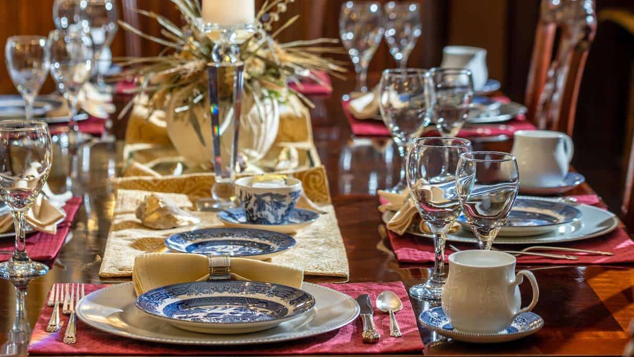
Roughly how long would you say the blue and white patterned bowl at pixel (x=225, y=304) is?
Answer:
Somewhere around 0.19 m.
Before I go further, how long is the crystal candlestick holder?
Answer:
That's around 0.27 m.
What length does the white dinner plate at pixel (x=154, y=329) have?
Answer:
Somewhere around 0.30 m.
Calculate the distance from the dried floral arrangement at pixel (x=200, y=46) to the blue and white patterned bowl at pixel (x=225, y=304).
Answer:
Around 0.83 m.
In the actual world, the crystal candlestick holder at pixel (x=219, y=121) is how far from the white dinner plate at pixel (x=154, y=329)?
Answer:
approx 0.75 m
